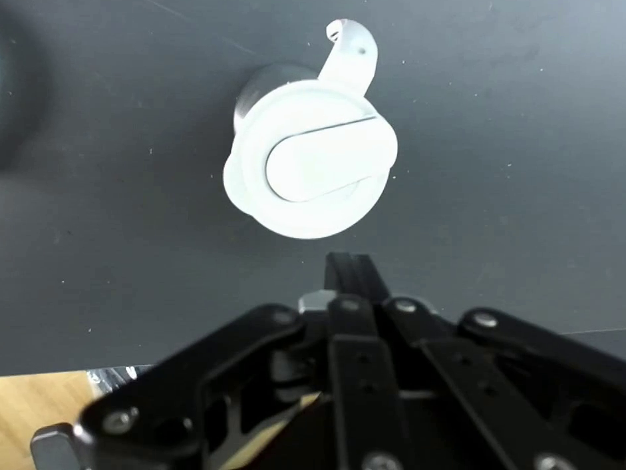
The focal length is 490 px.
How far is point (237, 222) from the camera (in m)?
0.533
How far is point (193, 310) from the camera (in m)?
0.569
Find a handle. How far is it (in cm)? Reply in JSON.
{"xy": [356, 60], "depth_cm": 26.9}
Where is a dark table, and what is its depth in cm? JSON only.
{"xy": [134, 296], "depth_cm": 56.2}
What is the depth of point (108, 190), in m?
0.519
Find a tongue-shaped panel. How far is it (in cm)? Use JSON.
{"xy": [333, 158], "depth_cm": 25.9}
